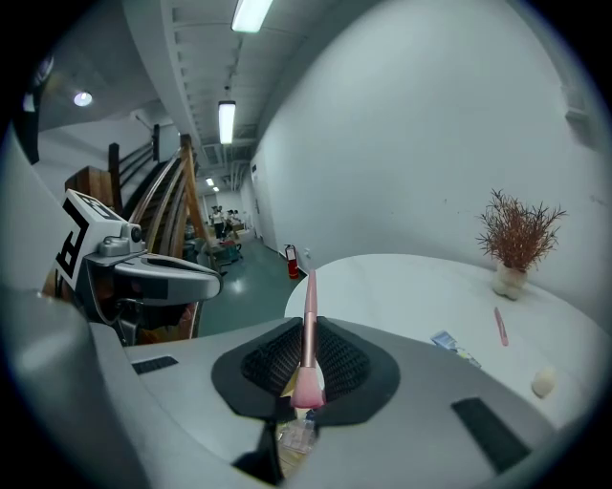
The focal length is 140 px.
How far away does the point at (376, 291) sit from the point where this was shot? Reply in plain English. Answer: Relative to the camera, the point at (376, 291) sits at a depth of 0.361 metres.
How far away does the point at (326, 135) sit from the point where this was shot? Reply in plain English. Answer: Relative to the camera, the point at (326, 135) sits at a depth of 0.878 metres.
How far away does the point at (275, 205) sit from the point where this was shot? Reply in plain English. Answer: Relative to the camera, the point at (275, 205) sits at a depth of 2.260 metres.
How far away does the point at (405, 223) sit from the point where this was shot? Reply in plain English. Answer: Relative to the camera, the point at (405, 223) sits at a depth of 0.603 metres.
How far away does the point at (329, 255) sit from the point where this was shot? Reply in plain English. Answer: Relative to the camera, the point at (329, 255) sits at a depth of 1.266 metres.
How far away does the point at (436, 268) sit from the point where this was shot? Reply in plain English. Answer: Relative to the camera, the point at (436, 268) sits at a depth of 0.405 metres.
